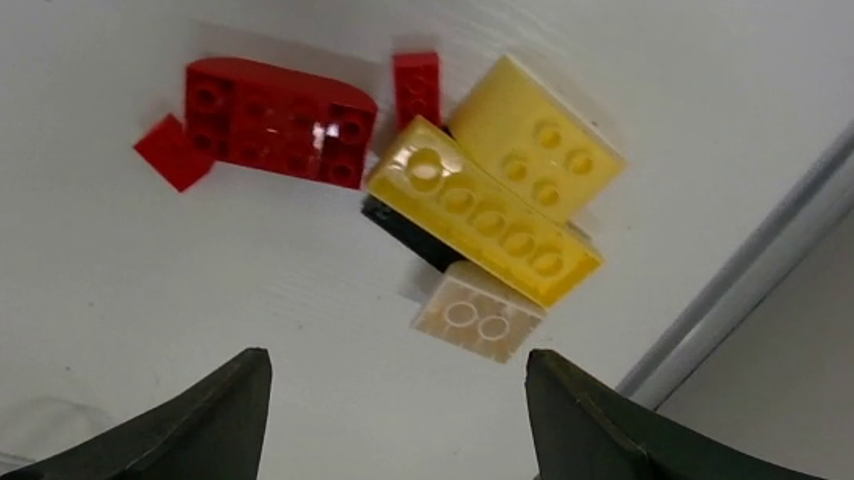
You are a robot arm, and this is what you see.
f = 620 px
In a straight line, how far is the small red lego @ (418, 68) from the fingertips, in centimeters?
Distance from the claw tips to the small red lego @ (418, 68) is estimated at 10.5 cm.
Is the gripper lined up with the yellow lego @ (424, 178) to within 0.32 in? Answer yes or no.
No
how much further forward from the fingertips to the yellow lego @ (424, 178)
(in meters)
The forward offset of the yellow lego @ (424, 178) from the gripper's fingertips along the tool axis is 0.087 m.
